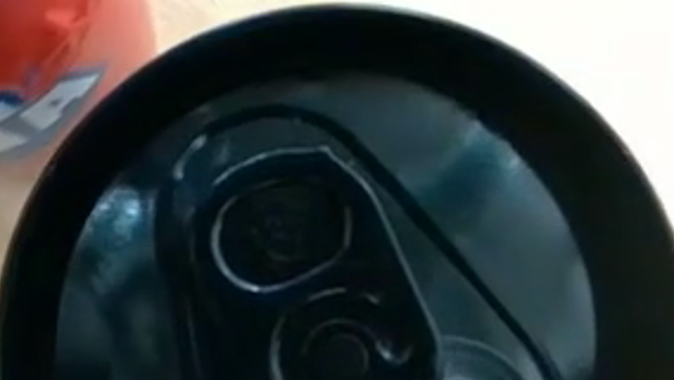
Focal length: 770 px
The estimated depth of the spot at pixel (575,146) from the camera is 8.8cm.
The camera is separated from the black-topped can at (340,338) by 8.3cm.
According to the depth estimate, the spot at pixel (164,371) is 8.1cm from the camera.
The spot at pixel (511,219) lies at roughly 8.9cm from the camera.
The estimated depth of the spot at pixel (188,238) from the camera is 8.3cm.
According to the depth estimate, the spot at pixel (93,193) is 8.4cm from the camera.
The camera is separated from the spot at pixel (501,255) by 8.7cm.
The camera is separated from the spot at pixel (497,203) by 8.9cm.
